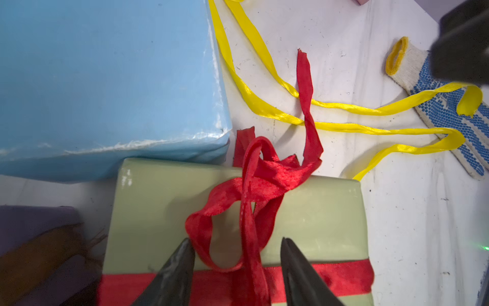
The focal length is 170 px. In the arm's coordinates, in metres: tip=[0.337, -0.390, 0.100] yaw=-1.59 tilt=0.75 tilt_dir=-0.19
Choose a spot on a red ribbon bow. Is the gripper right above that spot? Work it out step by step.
Red ribbon bow: pixel (254, 185)
Where the gripper would land: (240, 247)
Offset right in the picture ≈ 0.008 m
Offset up in the picture ≈ 0.031 m
Picture right, in the arm's axes = (cos(yaw), sin(yaw)) = (cos(-1.59), sin(-1.59)) = (-0.019, -1.000)
Picture up, in the arm's axes = (-sin(yaw), cos(yaw)) = (1.000, -0.019)
Move = offset right * picture right + offset up * picture up = 0.008 * (-0.019, -1.000) + 0.031 * (1.000, -0.019) = (0.031, -0.009) m
Goal = tip + move = (0.337, -0.390) + (0.031, -0.009) = (0.368, -0.399) m
Distance to move = sqrt(0.031^2 + (-0.009)^2) = 0.032 m
Lined up (within 0.02 m)? 0.032 >= 0.02, so no
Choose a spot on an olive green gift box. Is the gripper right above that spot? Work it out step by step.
Olive green gift box: pixel (317, 211)
Where the gripper would land: (240, 247)
Offset right in the picture ≈ 0.057 m
Offset up in the picture ≈ 0.016 m
Picture right, in the arm's axes = (cos(yaw), sin(yaw)) = (cos(-1.59), sin(-1.59)) = (-0.019, -1.000)
Picture up, in the arm's axes = (-sin(yaw), cos(yaw)) = (1.000, -0.019)
Move = offset right * picture right + offset up * picture up = 0.057 * (-0.019, -1.000) + 0.016 * (1.000, -0.019) = (0.015, -0.057) m
Goal = tip + move = (0.337, -0.390) + (0.015, -0.057) = (0.352, -0.447) m
Distance to move = sqrt(0.015^2 + (-0.057)^2) = 0.059 m
Lined up (within 0.02 m)? 0.059 >= 0.02, so no
